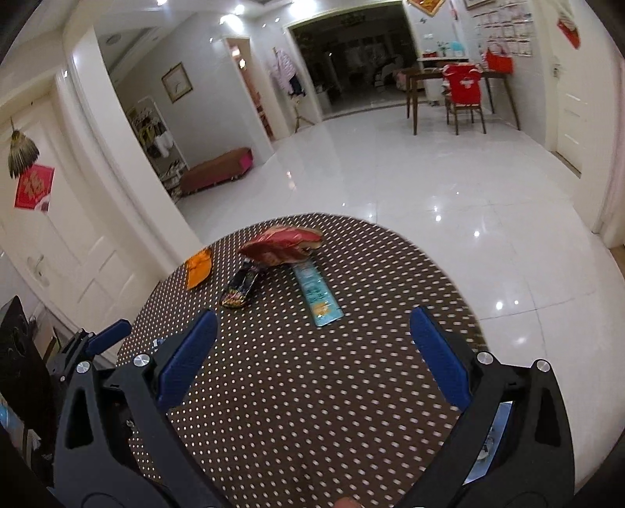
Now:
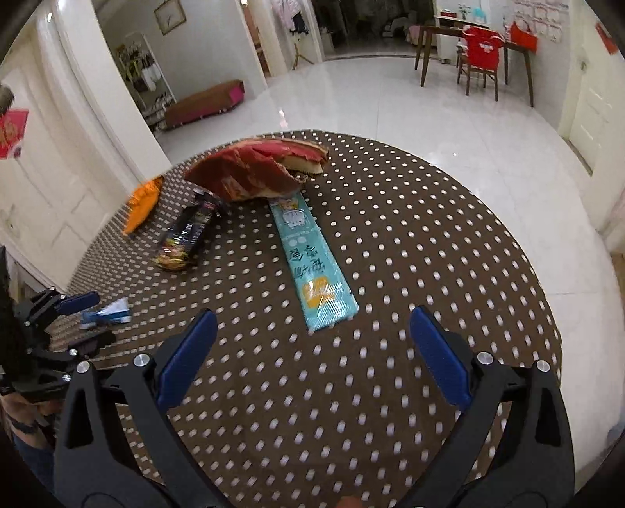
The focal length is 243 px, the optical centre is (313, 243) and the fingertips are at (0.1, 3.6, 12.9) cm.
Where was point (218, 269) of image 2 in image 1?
[265, 304]
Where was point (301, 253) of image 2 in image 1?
[312, 291]
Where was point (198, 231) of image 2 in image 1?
[250, 284]
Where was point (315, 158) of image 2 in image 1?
[316, 239]
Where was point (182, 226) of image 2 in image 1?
[239, 282]
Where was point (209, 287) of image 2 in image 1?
[260, 314]
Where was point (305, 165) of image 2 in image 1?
[311, 244]
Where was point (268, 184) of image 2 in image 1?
[291, 256]
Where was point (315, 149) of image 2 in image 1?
[315, 234]
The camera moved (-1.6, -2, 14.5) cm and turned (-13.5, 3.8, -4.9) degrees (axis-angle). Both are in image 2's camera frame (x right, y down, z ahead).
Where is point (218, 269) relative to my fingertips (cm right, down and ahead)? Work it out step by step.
In image 1: (265, 304)
Lens distortion: too large to triangulate
Estimated depth ≈ 17.9 cm
Right of the camera ≈ -7.4 cm
Down from the camera ≈ 2.0 cm
From the fingertips = (right, down, depth) − fingertips = (-7.4, 2.0, 17.9) − (0.1, 3.6, 12.9) = (-7.5, -1.6, 5.0) cm
Would the fingertips close on that exact spot? no
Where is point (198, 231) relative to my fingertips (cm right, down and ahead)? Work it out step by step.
In image 1: (250, 284)
Lens distortion: too large to triangulate
Estimated depth ≈ 18.9 cm
Right of the camera ≈ -9.7 cm
Down from the camera ≈ -1.1 cm
From the fingertips = (right, down, depth) − fingertips = (-9.7, -1.1, 18.9) − (0.1, 3.6, 12.9) = (-9.8, -4.7, 6.0) cm
Would the fingertips close on that exact spot? no
